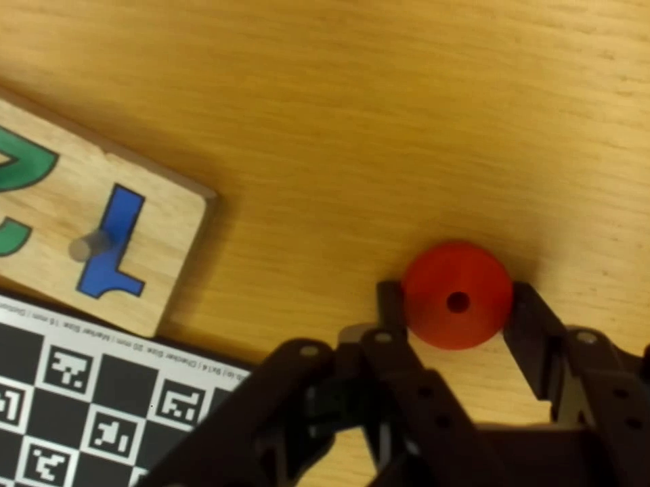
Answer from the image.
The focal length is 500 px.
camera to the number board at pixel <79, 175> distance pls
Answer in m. Roughly 0.157m from the viewpoint.
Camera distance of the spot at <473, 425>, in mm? That's 86mm.
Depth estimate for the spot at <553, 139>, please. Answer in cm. 14.9cm.
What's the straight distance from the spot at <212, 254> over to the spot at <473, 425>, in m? Just about 0.110m.
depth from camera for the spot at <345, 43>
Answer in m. 0.148m, roughly.
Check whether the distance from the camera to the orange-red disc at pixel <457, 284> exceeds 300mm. No
